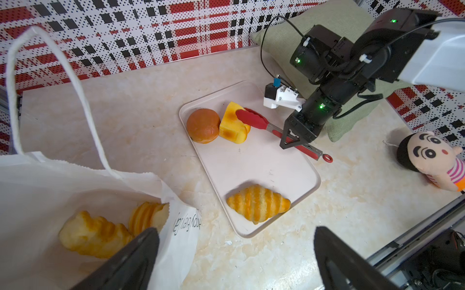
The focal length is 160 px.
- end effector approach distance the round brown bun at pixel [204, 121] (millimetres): 345
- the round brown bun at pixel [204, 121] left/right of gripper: left
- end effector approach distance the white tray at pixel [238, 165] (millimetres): 304
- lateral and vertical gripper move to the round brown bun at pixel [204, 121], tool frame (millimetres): 80 left and 58 down
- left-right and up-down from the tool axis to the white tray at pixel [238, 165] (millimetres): 9 right and 161 down
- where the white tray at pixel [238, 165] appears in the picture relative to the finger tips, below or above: above
